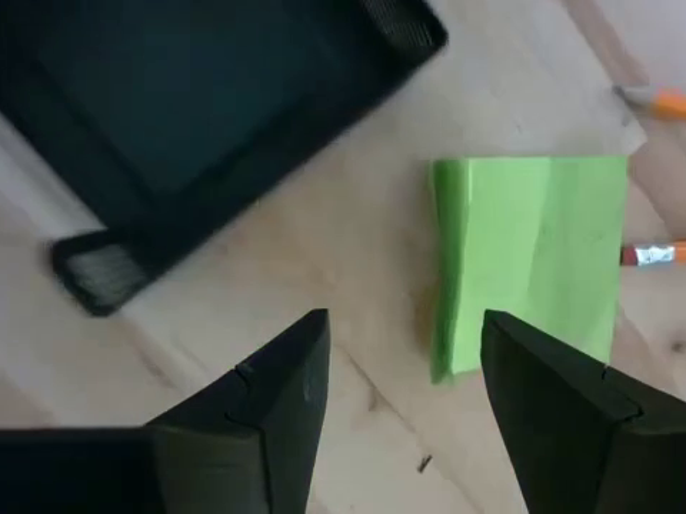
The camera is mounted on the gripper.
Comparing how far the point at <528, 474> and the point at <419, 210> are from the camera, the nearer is the point at <528, 474>.
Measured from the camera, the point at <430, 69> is 15.1 centimetres away.
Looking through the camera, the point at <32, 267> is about 15.9 centimetres away.
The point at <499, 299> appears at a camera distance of 15.2 centimetres.
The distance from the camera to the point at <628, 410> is 5.9 centimetres.
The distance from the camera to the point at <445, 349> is 15.7 centimetres.
